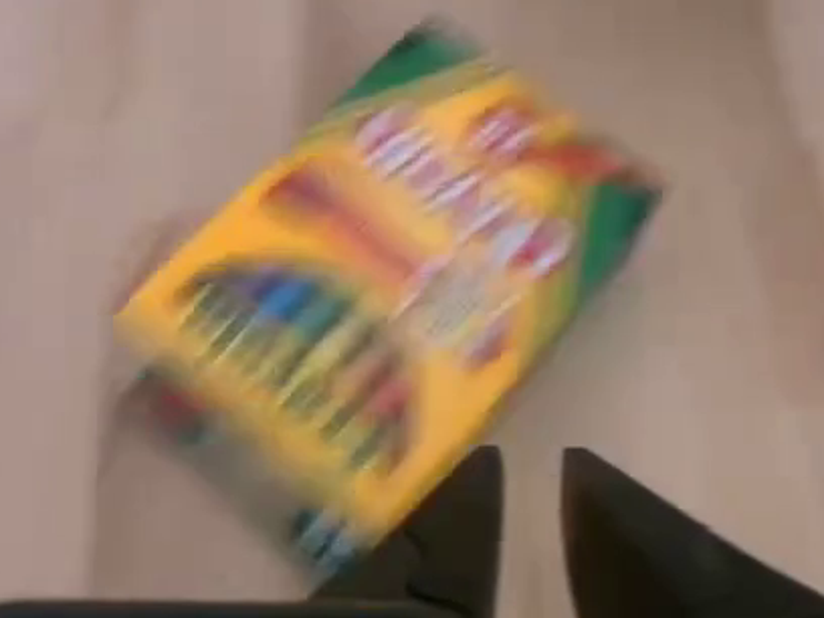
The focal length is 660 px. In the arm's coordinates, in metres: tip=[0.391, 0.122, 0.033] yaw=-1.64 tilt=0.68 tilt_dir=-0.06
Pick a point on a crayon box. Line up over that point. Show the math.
Crayon box: pixel (384, 275)
Where the gripper would land: (524, 499)
Gap right in the image ~ -0.030 m
Gap up in the image ~ 0.043 m
Image right, in the arm's axes = (cos(yaw), sin(yaw)) = (cos(-1.64), sin(-1.64)) = (-0.069, -0.998)
Image up, in the arm's axes = (-sin(yaw), cos(yaw)) = (0.998, -0.069)
Move = gap right * image right + gap up * image up = -0.030 * (-0.069, -0.998) + 0.043 * (0.998, -0.069) = (0.045, 0.027) m
Goal = tip + move = (0.391, 0.122) + (0.045, 0.027) = (0.436, 0.149) m
Distance to move = sqrt(0.045**2 + 0.027**2) = 0.052 m
Lined up to begin with (within 0.02 m)? 0.052 >= 0.02, so no
